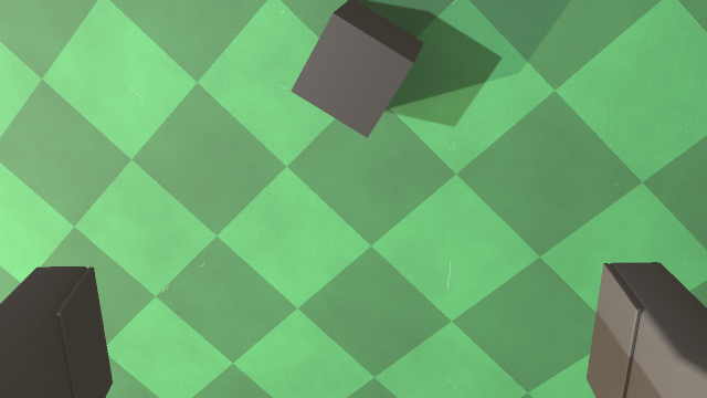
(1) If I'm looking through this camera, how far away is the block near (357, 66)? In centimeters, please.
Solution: ~23.4 centimeters
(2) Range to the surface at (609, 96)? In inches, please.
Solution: ~9.9 inches
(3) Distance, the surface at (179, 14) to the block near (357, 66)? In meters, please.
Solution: ~0.082 meters
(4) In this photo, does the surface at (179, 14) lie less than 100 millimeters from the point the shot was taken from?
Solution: no
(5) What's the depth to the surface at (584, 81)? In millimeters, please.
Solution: ~252 millimeters
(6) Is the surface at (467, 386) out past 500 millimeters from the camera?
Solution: no
